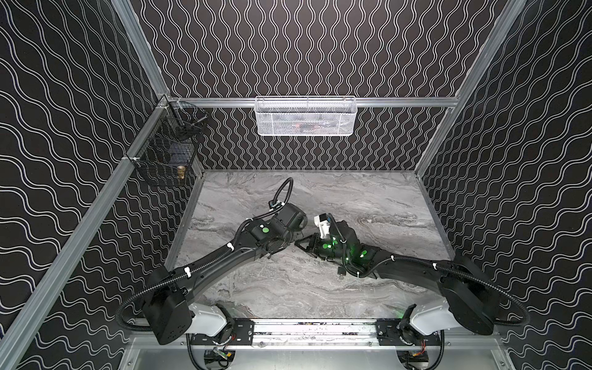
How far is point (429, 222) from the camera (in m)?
1.03
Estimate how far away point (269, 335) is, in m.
0.77
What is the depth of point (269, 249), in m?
0.55
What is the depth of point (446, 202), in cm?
103.4
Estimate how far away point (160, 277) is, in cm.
42.3
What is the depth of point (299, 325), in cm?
78.6
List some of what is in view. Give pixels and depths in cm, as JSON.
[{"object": "black wire basket", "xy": [165, 157], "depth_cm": 94.8}, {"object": "aluminium base rail", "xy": [318, 333], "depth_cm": 77.0}]
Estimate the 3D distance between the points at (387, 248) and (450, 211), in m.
0.33
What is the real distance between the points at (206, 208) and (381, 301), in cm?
82.9
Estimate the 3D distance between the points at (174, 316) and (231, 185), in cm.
81.6
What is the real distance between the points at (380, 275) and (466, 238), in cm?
56.4
